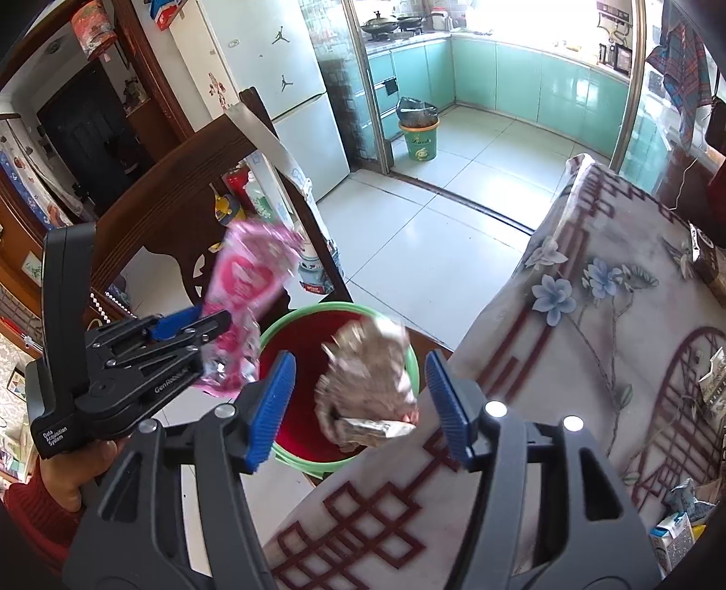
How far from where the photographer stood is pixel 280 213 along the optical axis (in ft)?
1.80

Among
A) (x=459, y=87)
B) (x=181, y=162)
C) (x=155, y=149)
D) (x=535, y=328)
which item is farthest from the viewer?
(x=459, y=87)

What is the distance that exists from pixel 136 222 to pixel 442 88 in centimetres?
257.5

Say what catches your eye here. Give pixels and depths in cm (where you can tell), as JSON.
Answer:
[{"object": "floral cloth", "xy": [590, 318], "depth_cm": 23.7}, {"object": "crumpled brownish paper wad", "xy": [368, 377]}, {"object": "long pink foil wrapper", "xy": [245, 282], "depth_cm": 21.9}, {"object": "red sleeve", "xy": [39, 513]}]

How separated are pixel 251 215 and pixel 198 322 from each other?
5.677 feet

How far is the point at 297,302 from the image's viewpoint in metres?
1.22

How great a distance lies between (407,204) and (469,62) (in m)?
1.70

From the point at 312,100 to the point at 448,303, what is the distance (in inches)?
49.34

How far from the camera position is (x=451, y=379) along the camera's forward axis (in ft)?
0.30

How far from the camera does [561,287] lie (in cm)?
26.8

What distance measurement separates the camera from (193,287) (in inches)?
16.03

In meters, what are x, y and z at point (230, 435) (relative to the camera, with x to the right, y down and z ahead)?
(-0.039, 0.045, 0.067)

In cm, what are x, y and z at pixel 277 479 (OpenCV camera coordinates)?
(-31.8, 73.5, 83.0)

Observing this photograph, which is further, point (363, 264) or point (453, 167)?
point (453, 167)

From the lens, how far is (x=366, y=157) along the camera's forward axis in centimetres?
173.3

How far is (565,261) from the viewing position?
0.931ft

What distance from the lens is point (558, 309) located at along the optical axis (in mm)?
255

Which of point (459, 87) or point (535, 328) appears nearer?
point (535, 328)
